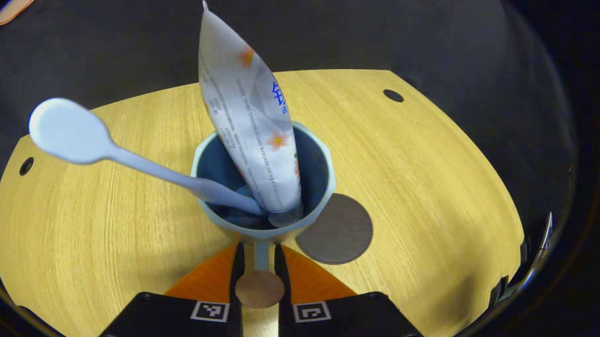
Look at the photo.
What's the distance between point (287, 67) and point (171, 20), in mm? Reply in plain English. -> A straight line from point (287, 67) to point (171, 20) would be 276 mm long.
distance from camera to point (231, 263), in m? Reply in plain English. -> In camera coordinates, point (231, 263) has a depth of 0.107 m.
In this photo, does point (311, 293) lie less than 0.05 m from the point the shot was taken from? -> Nope.
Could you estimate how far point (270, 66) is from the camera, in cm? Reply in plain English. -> Point (270, 66) sits 40.5 cm from the camera.
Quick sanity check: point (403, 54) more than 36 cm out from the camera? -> Yep.
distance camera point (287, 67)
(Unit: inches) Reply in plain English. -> The estimated depth of point (287, 67) from the camera is 16.7 in.
